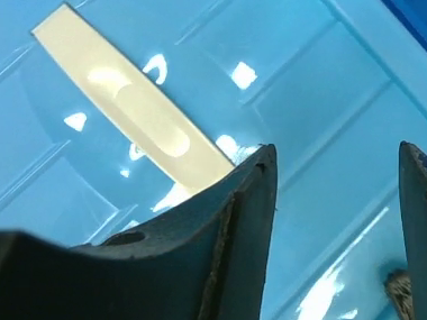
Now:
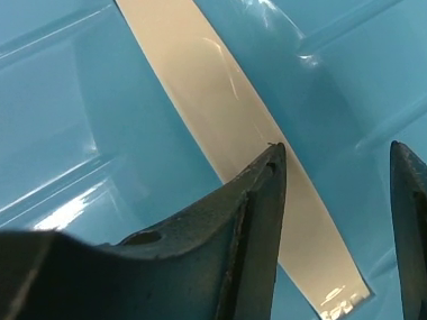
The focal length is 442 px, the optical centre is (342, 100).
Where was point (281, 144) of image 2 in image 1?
moved
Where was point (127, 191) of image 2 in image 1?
[103, 153]
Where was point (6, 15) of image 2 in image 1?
[8, 61]
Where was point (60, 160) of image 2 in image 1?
[58, 141]
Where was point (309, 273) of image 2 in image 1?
hidden
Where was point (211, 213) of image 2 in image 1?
on the gripper
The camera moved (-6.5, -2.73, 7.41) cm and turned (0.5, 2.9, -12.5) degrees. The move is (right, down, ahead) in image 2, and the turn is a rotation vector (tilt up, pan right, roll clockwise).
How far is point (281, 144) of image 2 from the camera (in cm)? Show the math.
Match in image 1: it moved, so can't triangulate
Estimated depth ≈ 14.6 cm
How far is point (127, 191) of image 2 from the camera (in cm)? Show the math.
Match in image 1: (103, 153)
Lens distortion: small
Without the rotation = (103, 153) rotated by (-0.5, -2.9, 12.5) degrees = (67, 101)
Shift in y = 101 - 191 = -90 px
Pixels from centre = 101 - 100 = 1 px
Depth = (focal length · move down - pixels from centre · move ahead) / shift = (442 · (-2.73) - 1 · 7.41) / (-90) = (-1206.66 - 7.41) / (-90) = -1214.07 / (-90) = 13.5 cm
